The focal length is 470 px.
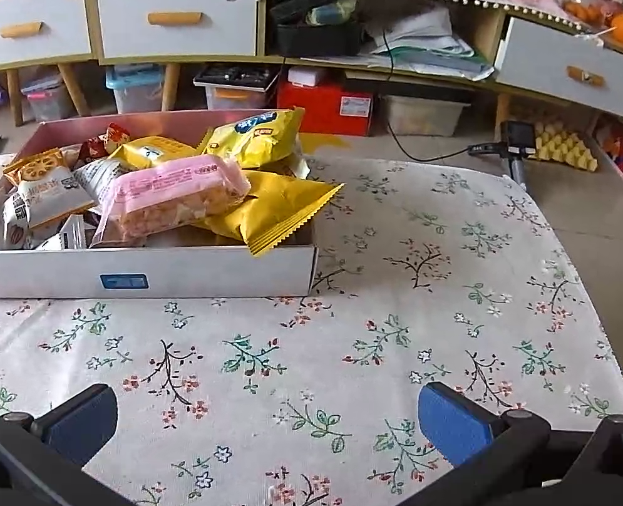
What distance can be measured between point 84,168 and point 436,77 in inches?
34.64

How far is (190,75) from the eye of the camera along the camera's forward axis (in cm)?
108.8

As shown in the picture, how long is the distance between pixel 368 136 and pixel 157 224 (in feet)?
3.01

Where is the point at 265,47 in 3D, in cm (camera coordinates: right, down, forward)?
(-9.5, -45.7, 96.4)

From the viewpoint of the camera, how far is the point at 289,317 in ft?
0.99

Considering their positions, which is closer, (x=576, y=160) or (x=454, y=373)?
(x=454, y=373)

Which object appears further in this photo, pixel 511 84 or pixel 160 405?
pixel 511 84

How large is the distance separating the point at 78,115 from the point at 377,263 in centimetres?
113.2

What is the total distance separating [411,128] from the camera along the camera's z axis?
1.13m

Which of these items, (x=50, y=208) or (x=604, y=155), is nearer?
(x=50, y=208)

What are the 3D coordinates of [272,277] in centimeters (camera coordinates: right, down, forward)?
(-2.5, 1.6, 30.1)

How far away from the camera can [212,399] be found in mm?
253

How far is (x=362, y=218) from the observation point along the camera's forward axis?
1.269 feet

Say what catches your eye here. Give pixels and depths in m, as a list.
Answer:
- floral tablecloth [447,292]: 0.336 m
- white cardboard box [208,279]: 0.295 m
- pink packet [176,191]: 0.271 m

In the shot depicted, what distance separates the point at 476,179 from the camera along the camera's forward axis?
45.7 cm

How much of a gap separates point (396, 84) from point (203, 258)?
2.947 feet

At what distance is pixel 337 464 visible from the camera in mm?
232

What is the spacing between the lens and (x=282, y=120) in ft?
1.08
